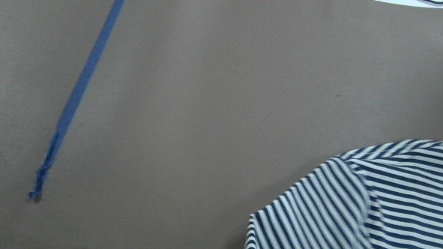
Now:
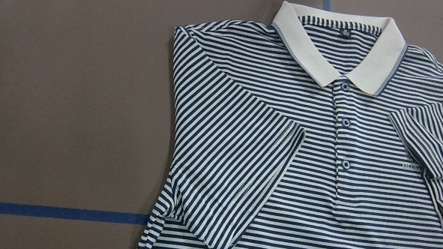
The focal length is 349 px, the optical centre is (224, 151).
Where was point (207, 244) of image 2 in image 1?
out of view
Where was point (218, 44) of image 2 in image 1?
[396, 180]
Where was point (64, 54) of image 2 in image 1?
[169, 197]
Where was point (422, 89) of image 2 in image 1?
out of view
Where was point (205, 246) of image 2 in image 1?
out of view
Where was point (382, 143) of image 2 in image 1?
out of view
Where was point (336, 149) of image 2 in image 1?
out of view
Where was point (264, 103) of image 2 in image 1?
out of view
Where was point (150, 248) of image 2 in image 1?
out of view
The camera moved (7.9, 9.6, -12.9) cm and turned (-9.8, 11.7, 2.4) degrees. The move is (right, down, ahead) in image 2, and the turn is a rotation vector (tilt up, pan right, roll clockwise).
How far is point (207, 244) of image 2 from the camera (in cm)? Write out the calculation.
Match in image 1: out of view, so can't triangulate
Estimated depth ≈ 32.2 cm
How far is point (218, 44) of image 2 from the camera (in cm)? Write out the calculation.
Match in image 1: (396, 180)
Lens distortion: small
With the camera's turn undone = (396, 180) rotated by (9.8, -11.7, -2.4) degrees = (314, 115)
Parallax in x = 314 - 218 = 96 px
Pixels from centre = 314 - 224 = 90 px
Depth = (focal length · move right - pixels from centre · move ahead) / parallax = (349 · 7.9 - 90 · (-12.9)) / 96 = (2757.1 - (-1161)) / 96 = 3918.1 / 96 = 40.8 cm
